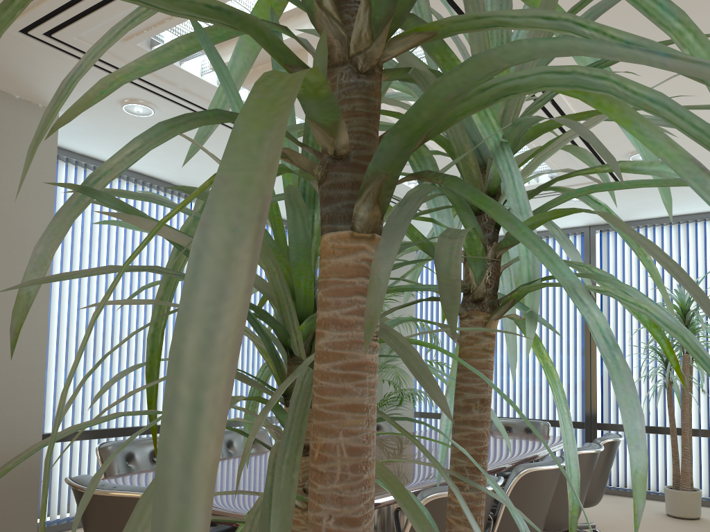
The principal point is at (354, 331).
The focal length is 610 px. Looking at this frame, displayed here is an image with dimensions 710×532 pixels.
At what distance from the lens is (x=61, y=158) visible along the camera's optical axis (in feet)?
16.2

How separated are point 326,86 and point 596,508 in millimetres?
6480

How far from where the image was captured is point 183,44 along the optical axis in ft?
1.91

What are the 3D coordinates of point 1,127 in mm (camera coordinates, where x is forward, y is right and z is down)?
(3867, -2234, -1286)

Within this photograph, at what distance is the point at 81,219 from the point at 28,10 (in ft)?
7.66

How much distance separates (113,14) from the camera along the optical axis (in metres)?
2.99

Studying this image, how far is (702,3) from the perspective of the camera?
2832mm

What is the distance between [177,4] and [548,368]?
0.50 metres

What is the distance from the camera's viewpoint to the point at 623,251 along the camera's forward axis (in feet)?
22.9

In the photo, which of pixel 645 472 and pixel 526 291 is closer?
pixel 645 472

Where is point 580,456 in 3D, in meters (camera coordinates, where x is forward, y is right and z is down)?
(3.75, 1.39, 0.77)

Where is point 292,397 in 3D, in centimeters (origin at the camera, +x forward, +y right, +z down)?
(45, -5, 5)

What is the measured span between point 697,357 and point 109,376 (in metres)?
5.47

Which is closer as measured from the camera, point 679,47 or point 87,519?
point 679,47

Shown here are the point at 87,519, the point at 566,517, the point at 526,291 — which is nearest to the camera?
the point at 526,291

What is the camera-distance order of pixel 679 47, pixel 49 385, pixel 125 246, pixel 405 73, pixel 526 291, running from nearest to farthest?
pixel 679 47 < pixel 405 73 < pixel 526 291 < pixel 49 385 < pixel 125 246

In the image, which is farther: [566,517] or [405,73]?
[566,517]

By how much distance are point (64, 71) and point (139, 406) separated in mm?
2970

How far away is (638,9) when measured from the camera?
1.51ft

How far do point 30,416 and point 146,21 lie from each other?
8.32 feet

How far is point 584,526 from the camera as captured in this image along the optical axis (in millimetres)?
4910

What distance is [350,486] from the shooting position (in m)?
0.43

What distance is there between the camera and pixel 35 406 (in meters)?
4.00
